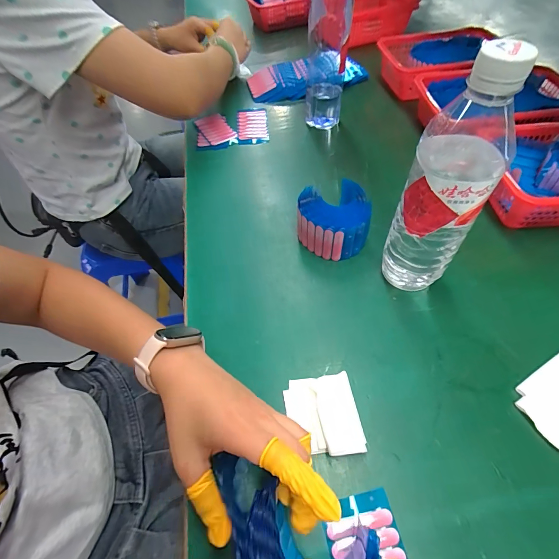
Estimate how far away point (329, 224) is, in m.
0.35
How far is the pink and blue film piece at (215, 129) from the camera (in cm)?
56.9
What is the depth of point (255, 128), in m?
0.58
